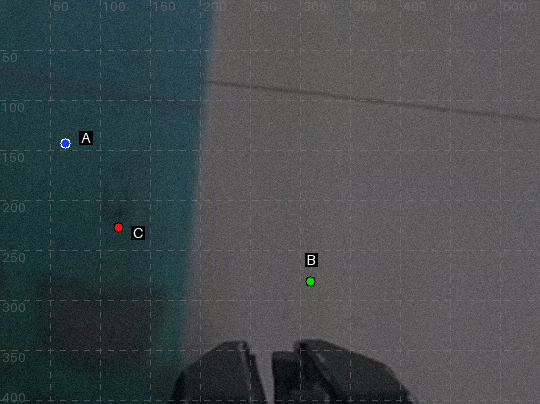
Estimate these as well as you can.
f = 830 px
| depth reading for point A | 12.9 cm |
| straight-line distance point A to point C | 1.7 cm |
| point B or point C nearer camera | Point C |
